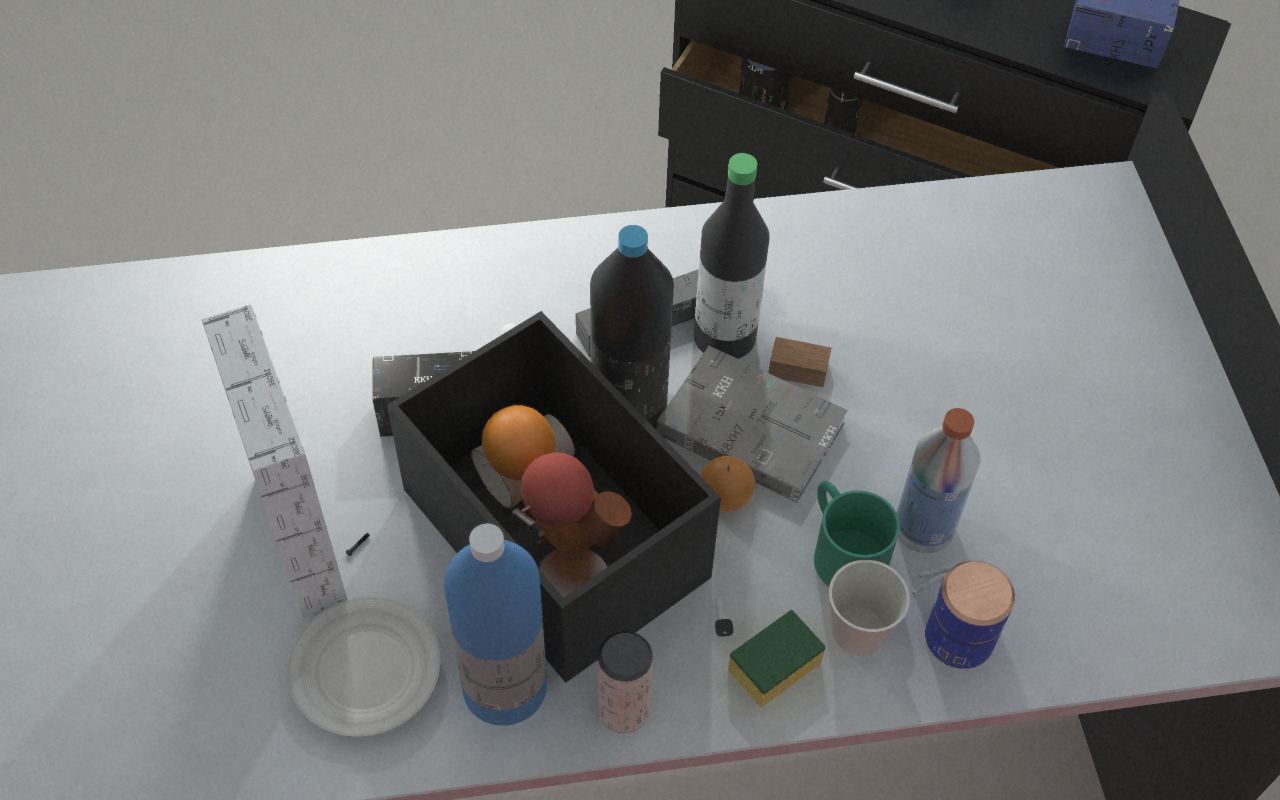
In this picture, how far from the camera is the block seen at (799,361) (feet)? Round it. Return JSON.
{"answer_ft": 6}
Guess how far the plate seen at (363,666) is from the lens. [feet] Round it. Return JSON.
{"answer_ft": 5}
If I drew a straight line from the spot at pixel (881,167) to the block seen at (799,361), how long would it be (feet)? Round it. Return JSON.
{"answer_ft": 2}
